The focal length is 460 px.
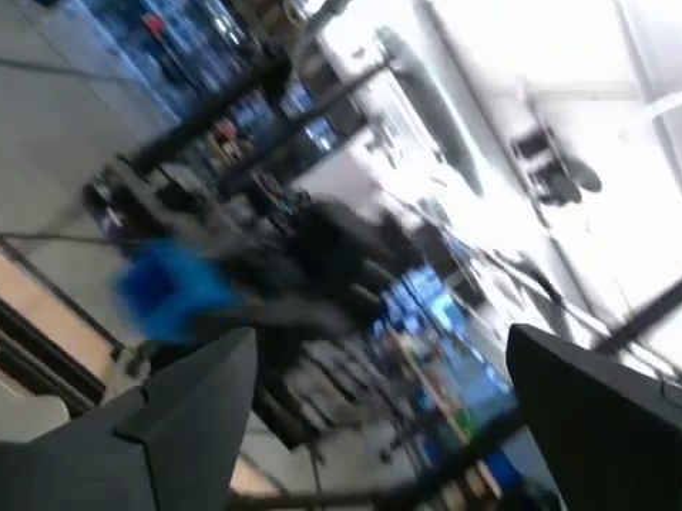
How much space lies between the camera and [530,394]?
95 mm

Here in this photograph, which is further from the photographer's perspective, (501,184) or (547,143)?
(501,184)

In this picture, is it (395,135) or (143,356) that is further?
(395,135)

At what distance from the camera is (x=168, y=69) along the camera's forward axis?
14.541 feet

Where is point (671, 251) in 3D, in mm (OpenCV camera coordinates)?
(2433, -32, 3388)

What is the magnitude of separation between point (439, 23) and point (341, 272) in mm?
4479

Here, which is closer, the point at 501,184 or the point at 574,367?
the point at 574,367

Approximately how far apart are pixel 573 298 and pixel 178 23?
456.7cm

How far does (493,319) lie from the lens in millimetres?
4532

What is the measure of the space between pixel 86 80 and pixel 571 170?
4.223m

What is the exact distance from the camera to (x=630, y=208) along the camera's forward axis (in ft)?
11.590

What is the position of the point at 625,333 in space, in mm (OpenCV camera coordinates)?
(443, 122, 716)

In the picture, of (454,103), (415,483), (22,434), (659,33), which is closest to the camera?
(22,434)

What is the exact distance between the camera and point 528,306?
14.740ft

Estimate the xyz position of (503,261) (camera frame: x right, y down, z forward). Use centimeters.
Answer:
(157.6, 5.5, 449.3)

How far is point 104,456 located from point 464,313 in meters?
4.697

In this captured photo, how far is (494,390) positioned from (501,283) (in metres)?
1.022

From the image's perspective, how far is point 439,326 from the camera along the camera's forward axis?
4.395 m

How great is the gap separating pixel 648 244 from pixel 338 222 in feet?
13.334

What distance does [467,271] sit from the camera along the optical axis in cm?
453.4

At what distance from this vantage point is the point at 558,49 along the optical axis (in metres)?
3.219

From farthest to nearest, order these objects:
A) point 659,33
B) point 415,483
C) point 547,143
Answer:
point 547,143 → point 659,33 → point 415,483

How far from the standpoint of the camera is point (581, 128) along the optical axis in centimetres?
351.5
